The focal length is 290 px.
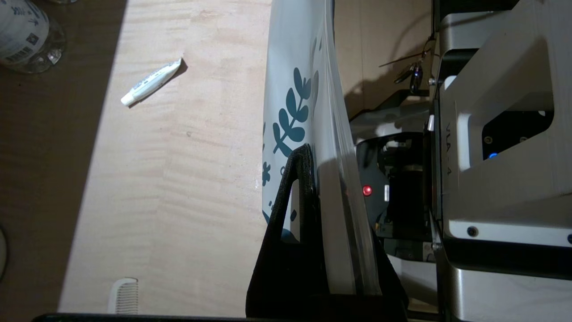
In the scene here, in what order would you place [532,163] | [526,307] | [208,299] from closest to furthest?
[532,163], [208,299], [526,307]

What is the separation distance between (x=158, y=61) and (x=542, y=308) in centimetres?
45.8

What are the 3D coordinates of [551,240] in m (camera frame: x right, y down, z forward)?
(0.276, 0.078, 0.302)

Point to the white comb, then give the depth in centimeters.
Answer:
[124,295], 25.2 centimeters

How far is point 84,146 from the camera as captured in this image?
28.8cm

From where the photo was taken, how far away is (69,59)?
0.311 metres

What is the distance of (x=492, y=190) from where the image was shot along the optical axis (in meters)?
0.234

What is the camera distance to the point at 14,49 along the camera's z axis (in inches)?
10.80

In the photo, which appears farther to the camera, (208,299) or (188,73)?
(188,73)

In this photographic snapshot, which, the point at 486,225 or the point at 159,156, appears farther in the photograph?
the point at 486,225

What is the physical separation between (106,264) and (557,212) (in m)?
0.369

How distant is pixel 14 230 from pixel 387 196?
693 mm

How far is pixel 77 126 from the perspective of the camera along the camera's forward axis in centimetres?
29.3

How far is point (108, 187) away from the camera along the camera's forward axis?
10.86 inches

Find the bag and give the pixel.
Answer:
(286,90)

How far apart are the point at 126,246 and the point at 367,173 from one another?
0.612 metres

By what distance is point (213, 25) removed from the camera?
30.0cm

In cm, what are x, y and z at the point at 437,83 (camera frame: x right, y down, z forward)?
(19.8, -10.9, 38.0)

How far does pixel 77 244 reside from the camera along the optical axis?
0.878 ft
